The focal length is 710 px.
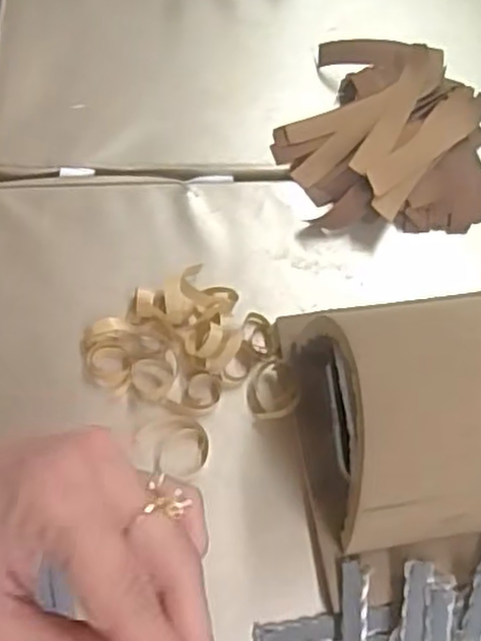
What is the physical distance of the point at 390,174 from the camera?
0.452 m

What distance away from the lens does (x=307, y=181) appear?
476 mm

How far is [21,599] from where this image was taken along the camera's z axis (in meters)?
0.225

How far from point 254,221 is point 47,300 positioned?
0.139 metres

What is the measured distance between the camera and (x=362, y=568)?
378 mm

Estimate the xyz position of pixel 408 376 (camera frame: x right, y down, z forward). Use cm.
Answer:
(8.5, 2.7, 36.2)

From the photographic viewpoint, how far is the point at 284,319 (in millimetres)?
435

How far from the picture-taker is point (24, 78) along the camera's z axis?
0.502m

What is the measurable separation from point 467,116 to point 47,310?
0.306 meters

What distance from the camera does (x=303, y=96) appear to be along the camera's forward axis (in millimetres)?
514

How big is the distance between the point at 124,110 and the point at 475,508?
1.106 ft

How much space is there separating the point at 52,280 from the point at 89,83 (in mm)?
157

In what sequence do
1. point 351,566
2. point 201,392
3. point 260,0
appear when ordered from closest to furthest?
1. point 351,566
2. point 201,392
3. point 260,0

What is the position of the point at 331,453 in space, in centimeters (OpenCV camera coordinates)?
(5.1, 7.2, 40.5)

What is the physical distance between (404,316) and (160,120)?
0.229 metres

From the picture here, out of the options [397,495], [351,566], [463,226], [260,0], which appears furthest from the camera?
[260,0]

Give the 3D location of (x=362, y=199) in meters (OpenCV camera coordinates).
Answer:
(0.080, -0.080, 0.452)

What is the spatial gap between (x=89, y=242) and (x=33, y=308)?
5.4 centimetres

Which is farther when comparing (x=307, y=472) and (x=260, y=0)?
(x=260, y=0)

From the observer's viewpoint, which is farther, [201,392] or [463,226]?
[463,226]

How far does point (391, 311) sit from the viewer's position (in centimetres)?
37.7

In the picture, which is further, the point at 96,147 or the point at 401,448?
the point at 96,147

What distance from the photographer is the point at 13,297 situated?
0.436 m
